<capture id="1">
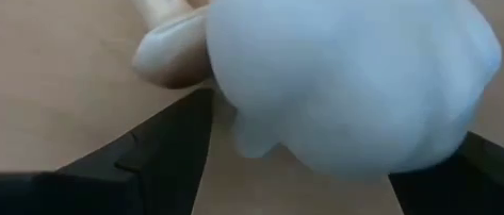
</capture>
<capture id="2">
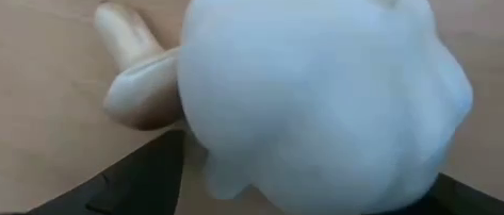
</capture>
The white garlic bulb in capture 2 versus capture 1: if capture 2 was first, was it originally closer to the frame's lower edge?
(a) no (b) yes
(b) yes
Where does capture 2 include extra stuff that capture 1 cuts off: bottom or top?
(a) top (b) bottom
(a) top
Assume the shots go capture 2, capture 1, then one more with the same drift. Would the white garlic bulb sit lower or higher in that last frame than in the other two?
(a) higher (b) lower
(a) higher
